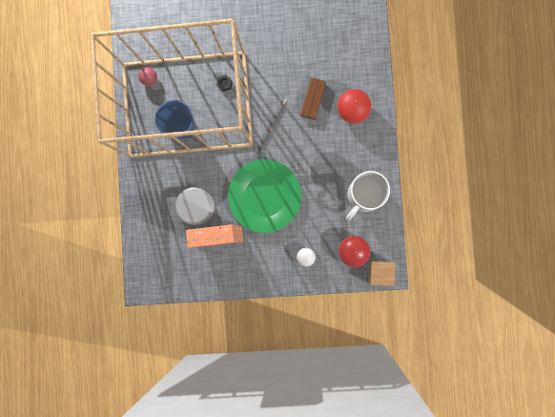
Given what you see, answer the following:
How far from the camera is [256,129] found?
4.015ft

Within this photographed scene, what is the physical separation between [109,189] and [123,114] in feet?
2.209

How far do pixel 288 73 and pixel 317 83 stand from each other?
76 mm

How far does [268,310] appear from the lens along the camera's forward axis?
5.901ft

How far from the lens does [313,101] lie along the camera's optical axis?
120.0 cm

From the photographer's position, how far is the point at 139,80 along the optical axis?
122.0cm

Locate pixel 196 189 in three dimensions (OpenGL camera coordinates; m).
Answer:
(-0.183, 0.044, -1.188)

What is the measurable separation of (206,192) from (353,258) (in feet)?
1.195

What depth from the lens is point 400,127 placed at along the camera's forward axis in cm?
180.9

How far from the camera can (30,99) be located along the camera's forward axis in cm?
189.4

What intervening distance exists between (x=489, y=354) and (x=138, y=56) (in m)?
1.441

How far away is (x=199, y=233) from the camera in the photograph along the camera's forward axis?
3.467 feet

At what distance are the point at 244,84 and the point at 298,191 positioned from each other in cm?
28.1

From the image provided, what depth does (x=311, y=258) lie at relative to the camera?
1159 millimetres

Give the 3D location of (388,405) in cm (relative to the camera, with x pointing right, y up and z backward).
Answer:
(24.4, -43.1, -113.3)

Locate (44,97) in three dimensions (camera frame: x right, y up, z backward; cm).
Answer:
(-83.9, 39.8, -189.1)

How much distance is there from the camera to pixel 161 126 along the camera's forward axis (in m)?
1.171
